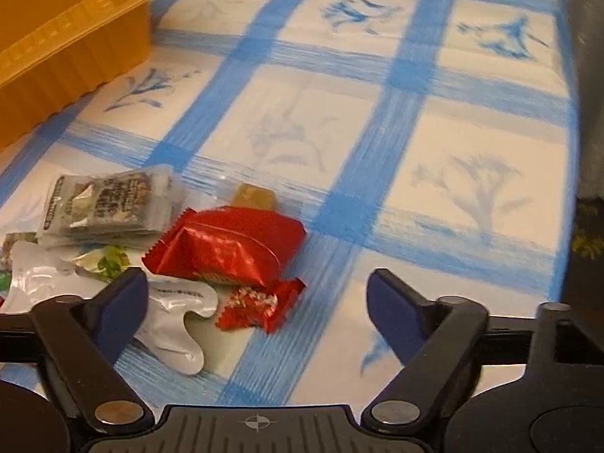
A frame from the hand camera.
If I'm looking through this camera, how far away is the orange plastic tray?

~429 millimeters

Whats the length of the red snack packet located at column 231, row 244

~60 millimeters

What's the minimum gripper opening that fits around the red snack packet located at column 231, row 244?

~34 millimeters

